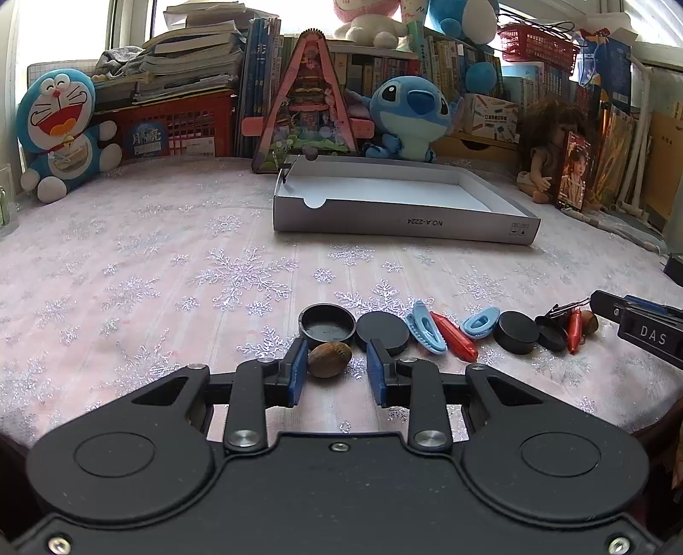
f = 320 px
The walnut at pixel x=330, y=360 nearer to the lens than pixel x=114, y=178? (Y/N)
Answer:
Y
What's the camera's distance to pixel x=472, y=251? Report lengths in m. A rough figure will do.
Answer:
0.30 meters
Distance of pixel x=324, y=430 from camera < 0.22 meters? (Y/N)
Answer:
Y
I want to know how far pixel x=414, y=403 is from the camera. Report lengths in m. A rough figure will do.
Answer:
0.07 meters
From this vantage point, how far off is pixel x=601, y=373? Report lengths in m. A rough figure will do.
Answer:
0.16 meters
How far off is pixel x=523, y=276 from whoever took this picture? Report lengths in m. A rough figure will do.
Answer:
0.27 meters
What distance separates pixel x=523, y=276 from the walnut at pixel x=330, y=360? Report lengths in m. A rough figure will do.
Answer:
0.22 meters
